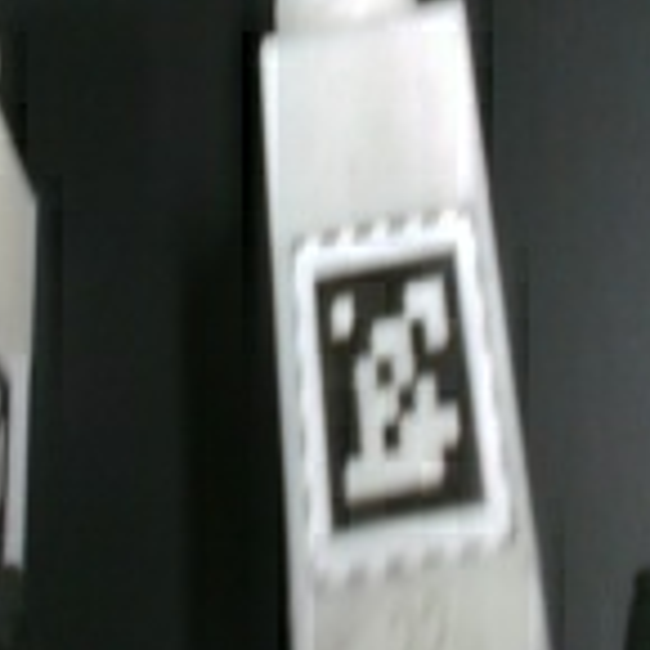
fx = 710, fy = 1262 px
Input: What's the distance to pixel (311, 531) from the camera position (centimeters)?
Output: ~9.0 cm.
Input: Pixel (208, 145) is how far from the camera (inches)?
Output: ~5.3 in.
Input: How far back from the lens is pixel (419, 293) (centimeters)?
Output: ~9.7 cm.
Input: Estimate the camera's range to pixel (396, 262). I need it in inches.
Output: ~3.9 in.
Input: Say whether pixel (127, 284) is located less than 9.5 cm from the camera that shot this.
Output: No.
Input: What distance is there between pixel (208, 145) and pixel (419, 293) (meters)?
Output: ~0.055 m.
